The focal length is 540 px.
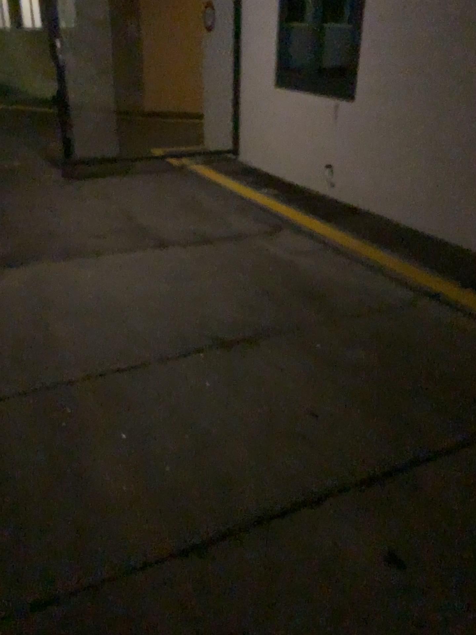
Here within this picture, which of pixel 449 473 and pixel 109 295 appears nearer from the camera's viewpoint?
pixel 449 473

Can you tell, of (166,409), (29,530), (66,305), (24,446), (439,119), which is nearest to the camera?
(29,530)

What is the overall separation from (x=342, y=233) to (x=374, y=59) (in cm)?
151

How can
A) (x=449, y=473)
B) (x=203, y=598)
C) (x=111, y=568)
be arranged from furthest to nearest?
(x=449, y=473) → (x=111, y=568) → (x=203, y=598)

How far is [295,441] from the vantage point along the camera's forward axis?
7.02 ft

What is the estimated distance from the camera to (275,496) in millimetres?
1869

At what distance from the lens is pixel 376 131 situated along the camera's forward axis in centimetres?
474

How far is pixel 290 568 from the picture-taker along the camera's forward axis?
1.60m

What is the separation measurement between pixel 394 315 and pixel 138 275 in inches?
70.5

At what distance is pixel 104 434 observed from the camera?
218 centimetres

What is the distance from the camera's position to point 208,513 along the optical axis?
180 cm

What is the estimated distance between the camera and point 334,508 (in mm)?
1821

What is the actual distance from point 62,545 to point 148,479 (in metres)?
0.38

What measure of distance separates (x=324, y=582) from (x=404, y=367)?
1.36 meters

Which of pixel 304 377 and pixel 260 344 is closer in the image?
pixel 304 377

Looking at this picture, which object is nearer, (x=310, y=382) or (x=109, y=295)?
(x=310, y=382)

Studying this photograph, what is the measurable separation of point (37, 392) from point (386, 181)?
354 centimetres

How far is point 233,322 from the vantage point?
3.15m

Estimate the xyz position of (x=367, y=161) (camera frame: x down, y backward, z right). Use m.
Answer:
(-1.37, -4.91, 1.19)

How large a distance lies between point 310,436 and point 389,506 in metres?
0.44

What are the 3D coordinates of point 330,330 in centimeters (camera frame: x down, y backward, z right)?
(11, -306, 53)

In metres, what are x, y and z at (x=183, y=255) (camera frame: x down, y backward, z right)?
(-0.44, -4.30, -0.43)

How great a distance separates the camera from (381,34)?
4.52 metres
